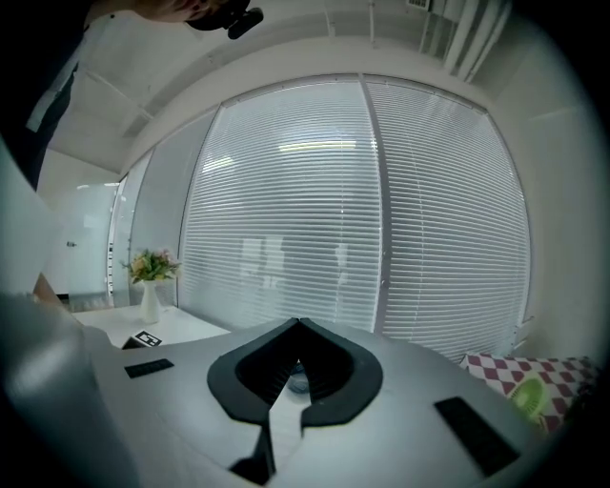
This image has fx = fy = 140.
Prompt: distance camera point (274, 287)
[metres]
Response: 0.562 m or so.

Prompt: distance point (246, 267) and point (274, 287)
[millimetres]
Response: Close to 153 mm.

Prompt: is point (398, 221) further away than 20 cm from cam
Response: Yes.

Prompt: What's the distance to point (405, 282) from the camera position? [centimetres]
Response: Estimated at 45.0 cm.

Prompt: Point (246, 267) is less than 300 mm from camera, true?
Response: No.

